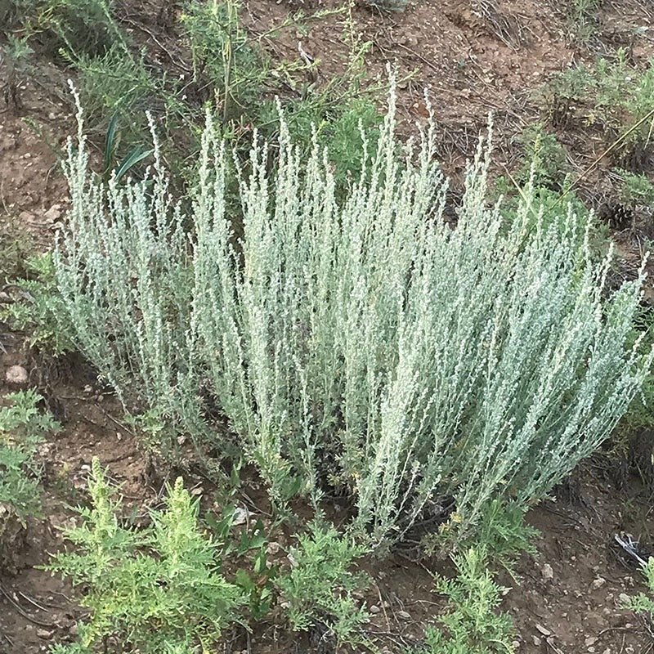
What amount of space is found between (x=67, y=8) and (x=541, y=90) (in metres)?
2.89

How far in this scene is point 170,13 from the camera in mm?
3982

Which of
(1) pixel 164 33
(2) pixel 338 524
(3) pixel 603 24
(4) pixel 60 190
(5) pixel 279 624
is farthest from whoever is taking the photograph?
(3) pixel 603 24

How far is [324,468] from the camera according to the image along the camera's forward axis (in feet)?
8.09

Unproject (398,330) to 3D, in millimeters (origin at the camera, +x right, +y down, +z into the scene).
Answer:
(187, 10, 2074)

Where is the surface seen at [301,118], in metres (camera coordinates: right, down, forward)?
(-0.11, -0.91, 3.46)

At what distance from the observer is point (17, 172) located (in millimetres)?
3088

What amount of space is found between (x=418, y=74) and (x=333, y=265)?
2560 millimetres

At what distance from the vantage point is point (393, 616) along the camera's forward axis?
2.25m

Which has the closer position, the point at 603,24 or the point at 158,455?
the point at 158,455

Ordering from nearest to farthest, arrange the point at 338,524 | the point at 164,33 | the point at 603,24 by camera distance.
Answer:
the point at 338,524 → the point at 164,33 → the point at 603,24

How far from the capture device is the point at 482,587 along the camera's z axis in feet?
6.53

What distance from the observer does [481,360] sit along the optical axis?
2.46 meters

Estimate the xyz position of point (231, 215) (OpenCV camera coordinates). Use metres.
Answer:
(-0.36, -0.43, 3.03)

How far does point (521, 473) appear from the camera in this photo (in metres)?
2.52

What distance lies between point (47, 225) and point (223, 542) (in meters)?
1.55

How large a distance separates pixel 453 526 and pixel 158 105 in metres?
2.30

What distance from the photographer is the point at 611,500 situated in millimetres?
2922

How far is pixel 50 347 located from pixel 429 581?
1389mm

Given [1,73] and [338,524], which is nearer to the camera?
[338,524]

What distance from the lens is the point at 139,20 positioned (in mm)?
3955

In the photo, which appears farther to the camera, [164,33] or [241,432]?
[164,33]

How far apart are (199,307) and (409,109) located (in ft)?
8.51
